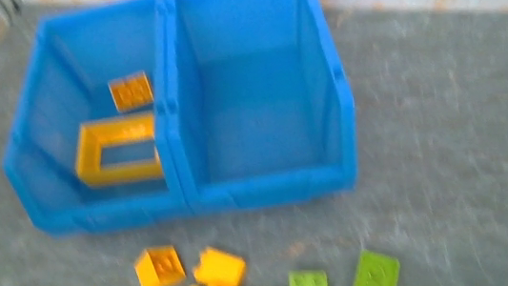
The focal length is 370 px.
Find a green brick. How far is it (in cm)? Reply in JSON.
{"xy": [377, 275], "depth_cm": 31.9}
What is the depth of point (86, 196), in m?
0.427
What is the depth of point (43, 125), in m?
0.382
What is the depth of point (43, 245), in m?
0.411
